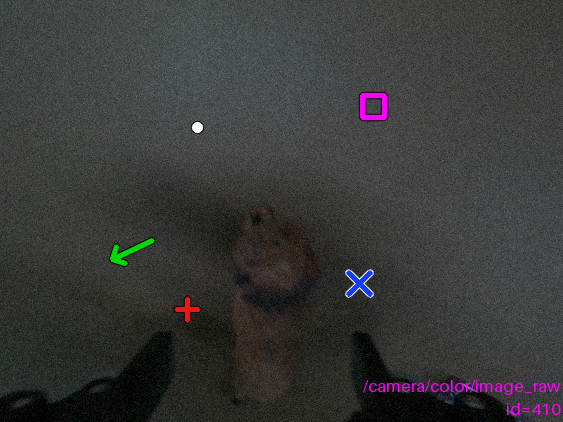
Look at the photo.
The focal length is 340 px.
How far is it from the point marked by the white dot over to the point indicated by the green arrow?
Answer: ~3.4 inches
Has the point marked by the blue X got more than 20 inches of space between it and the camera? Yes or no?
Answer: No
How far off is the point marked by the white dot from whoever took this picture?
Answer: ~6.8 inches
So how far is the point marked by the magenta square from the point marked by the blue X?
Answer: ~3.8 inches
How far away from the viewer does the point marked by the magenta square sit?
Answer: ~6.9 inches
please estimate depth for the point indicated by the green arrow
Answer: ~7.3 inches
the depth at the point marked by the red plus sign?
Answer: ~7.6 inches
